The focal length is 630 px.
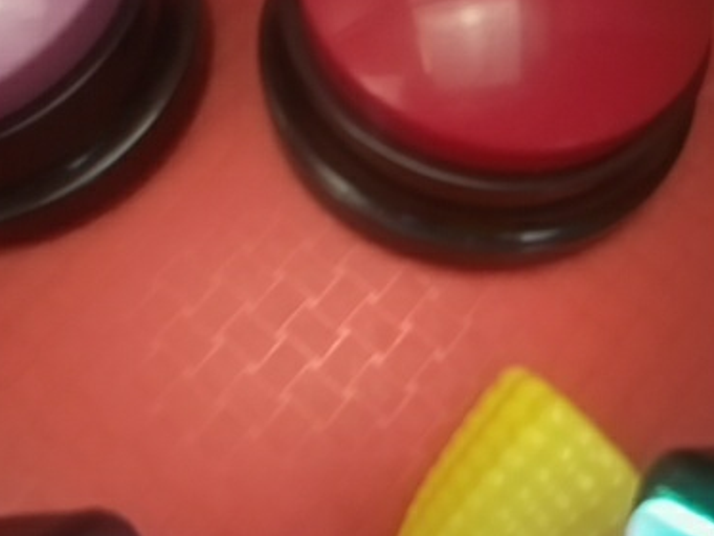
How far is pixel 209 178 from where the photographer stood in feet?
0.42

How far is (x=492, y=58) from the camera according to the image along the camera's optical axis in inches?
3.93

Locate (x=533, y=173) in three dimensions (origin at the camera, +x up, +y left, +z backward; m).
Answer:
(0.016, -0.029, -0.104)

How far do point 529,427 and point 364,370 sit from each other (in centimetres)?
3.8

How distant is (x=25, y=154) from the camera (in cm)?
11.1

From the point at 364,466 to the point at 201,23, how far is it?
0.305 feet

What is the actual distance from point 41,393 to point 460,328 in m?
0.08

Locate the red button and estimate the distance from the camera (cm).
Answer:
(502, 27), 10.0 cm

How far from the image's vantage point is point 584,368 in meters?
0.12

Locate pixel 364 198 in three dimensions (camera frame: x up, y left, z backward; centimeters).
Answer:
(1.3, -0.1, -11.7)

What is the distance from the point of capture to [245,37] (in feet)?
0.46

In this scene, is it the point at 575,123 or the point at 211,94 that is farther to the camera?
the point at 211,94

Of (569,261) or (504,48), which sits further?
(569,261)

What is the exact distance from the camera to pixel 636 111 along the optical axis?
10.1cm

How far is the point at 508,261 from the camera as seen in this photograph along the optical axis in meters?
0.12

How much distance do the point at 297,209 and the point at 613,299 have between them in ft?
0.21

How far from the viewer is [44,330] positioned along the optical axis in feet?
0.39
